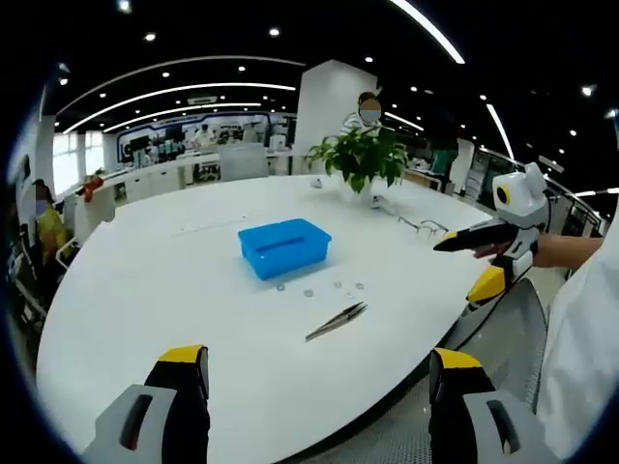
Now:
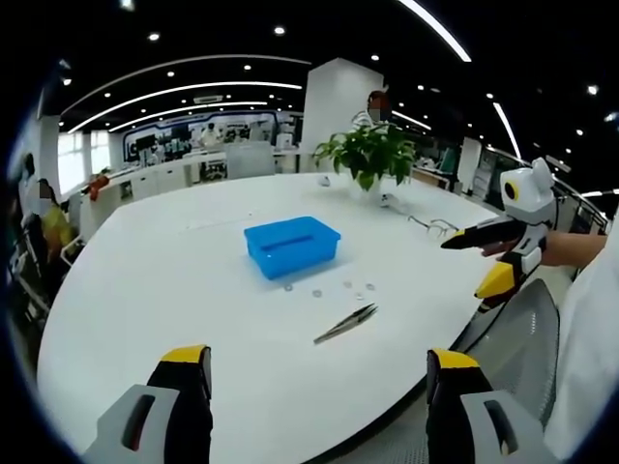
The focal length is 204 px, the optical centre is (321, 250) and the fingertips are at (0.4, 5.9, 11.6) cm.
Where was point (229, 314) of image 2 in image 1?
[224, 314]
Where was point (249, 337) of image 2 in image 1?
[243, 336]
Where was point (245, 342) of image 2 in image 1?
[239, 341]
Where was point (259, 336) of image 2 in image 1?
[253, 335]
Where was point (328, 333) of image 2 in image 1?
[318, 330]
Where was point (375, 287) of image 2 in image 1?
[364, 286]
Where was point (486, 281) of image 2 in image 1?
[477, 285]
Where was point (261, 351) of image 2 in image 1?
[255, 349]
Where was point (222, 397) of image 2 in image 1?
[218, 395]
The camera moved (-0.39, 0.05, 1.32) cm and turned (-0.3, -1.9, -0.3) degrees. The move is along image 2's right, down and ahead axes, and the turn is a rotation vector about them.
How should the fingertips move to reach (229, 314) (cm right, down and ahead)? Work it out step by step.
Match in image 1: (224, 314)
Lens distortion: too large to triangulate
Depth ≈ 27.7 cm
Right of the camera ≈ -13.9 cm
Down from the camera ≈ 9.8 cm
Offset = (right, down, depth) - fingertips = (-13.9, 9.8, 27.7) - (0.4, 5.9, 11.6) = (-14.3, 3.9, 16.1) cm
Between the fingers? no
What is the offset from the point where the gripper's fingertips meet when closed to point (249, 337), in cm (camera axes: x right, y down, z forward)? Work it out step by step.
Match in image 1: (243, 336)
Lens distortion: too large to triangulate
Depth ≈ 24.8 cm
Right of the camera ≈ -9.9 cm
Down from the camera ≈ 11.9 cm
Offset = (right, down, depth) - fingertips = (-9.9, 11.9, 24.8) - (0.4, 5.9, 11.6) = (-10.3, 6.0, 13.2) cm
Between the fingers? no
